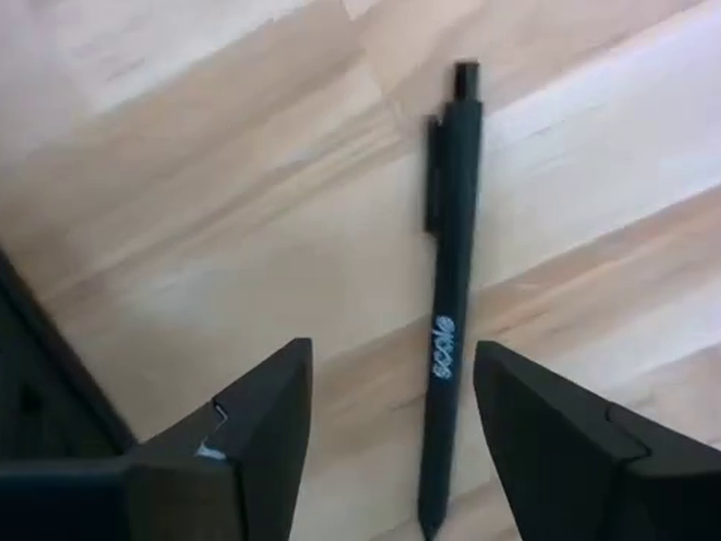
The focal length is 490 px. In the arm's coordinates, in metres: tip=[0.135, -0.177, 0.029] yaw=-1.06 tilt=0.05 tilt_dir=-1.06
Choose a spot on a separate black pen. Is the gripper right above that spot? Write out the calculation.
Separate black pen: pixel (449, 302)
Going straight down, the gripper lands at: (378, 300)
Offset right in the picture ≈ 0.018 m
Offset up in the picture ≈ 0.002 m
Picture right, in the arm's axes = (cos(yaw), sin(yaw)) = (cos(-1.06), sin(-1.06)) = (0.489, -0.872)
Picture up, in the arm's axes = (-sin(yaw), cos(yaw)) = (0.872, 0.489)
Move = offset right × picture right + offset up × picture up = 0.018 × (0.489, -0.872) + 0.002 × (0.872, 0.489) = (0.011, -0.015) m
Target = tip + move = (0.135, -0.177) + (0.011, -0.015) = (0.146, -0.192) m
Length of the move = √(0.011² + (-0.015)²) = 0.019 m
Lined up (within 0.02 m)? 0.019 < 0.02, so yes
